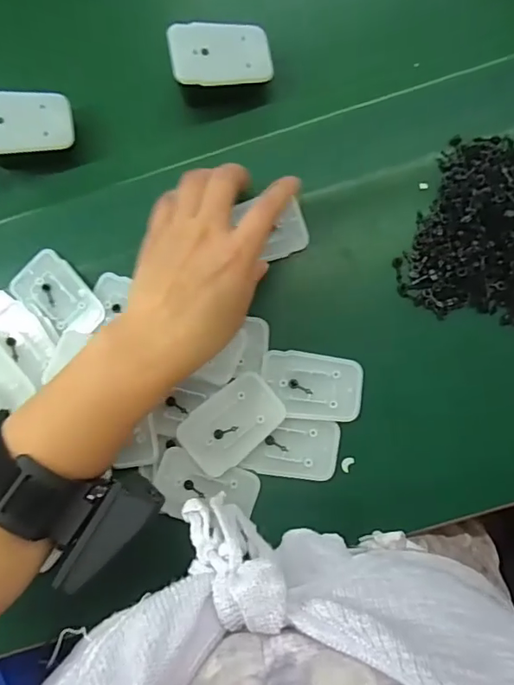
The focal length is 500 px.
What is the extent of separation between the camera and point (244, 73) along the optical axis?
0.344 meters

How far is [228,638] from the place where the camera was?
19.8 cm

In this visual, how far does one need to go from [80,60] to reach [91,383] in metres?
0.553

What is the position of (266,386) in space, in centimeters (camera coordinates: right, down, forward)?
(0.7, 3.0, 34.5)

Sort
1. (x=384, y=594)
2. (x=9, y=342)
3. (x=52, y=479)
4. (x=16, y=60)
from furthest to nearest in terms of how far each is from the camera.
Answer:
1. (x=16, y=60)
2. (x=9, y=342)
3. (x=52, y=479)
4. (x=384, y=594)

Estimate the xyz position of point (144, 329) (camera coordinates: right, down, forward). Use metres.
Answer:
(-0.061, -0.007, 0.274)

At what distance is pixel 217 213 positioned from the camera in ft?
0.960

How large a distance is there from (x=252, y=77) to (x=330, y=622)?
32.9 cm

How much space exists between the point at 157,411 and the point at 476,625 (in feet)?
0.731

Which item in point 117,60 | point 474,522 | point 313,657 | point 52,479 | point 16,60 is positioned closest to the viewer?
point 313,657

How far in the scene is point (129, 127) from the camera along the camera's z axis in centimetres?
70.3

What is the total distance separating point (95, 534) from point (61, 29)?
2.042 feet

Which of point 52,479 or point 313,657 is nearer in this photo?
point 313,657

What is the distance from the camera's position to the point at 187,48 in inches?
13.13

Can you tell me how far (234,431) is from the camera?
13.48 inches

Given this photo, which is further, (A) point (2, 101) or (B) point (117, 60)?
(B) point (117, 60)

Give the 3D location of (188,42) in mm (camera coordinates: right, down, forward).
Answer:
(-46, -199, 334)

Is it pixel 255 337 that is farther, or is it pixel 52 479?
pixel 255 337

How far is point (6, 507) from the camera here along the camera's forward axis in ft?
0.817

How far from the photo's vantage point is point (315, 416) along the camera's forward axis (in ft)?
1.140

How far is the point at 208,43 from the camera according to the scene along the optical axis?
0.337m

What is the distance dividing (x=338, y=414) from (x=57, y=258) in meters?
0.228

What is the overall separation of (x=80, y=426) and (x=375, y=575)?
0.162 m
